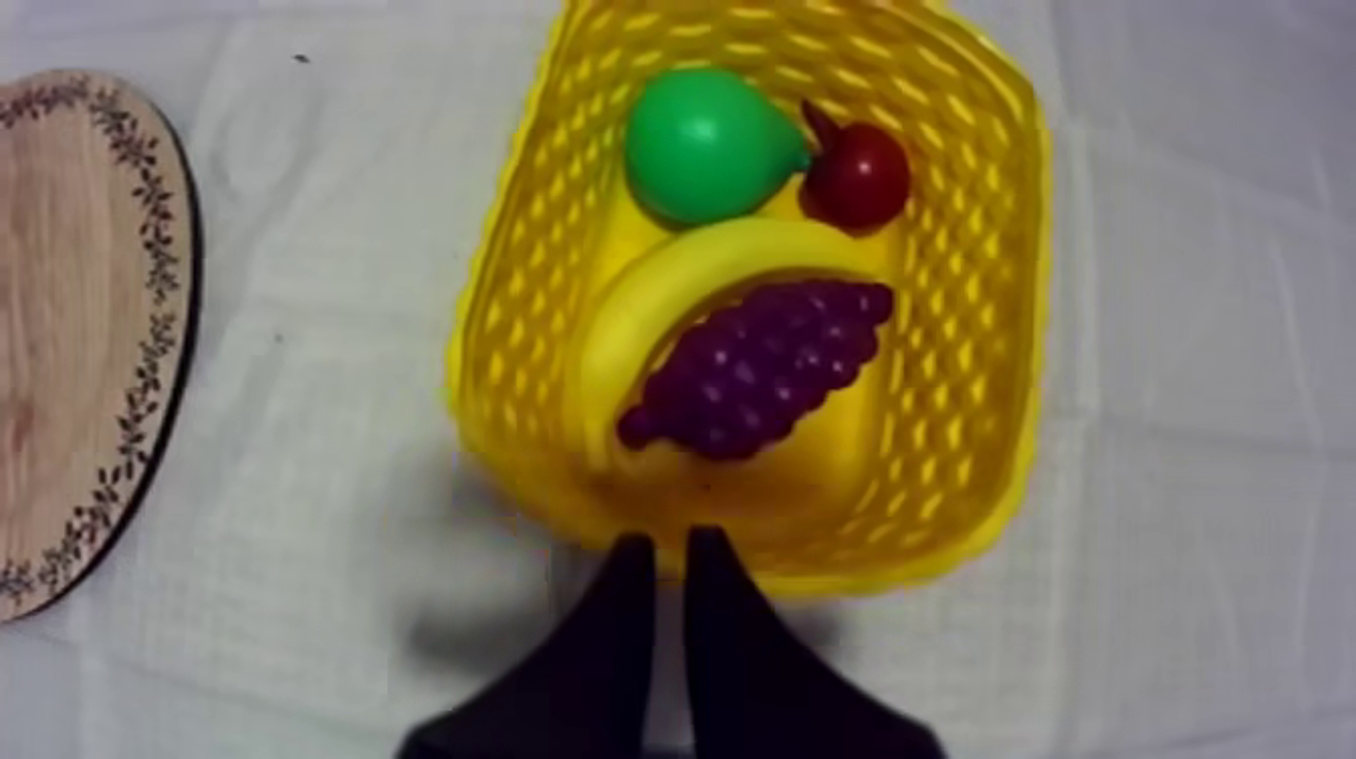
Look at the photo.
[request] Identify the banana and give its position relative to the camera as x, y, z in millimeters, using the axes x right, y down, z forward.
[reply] (20, -52, 304)
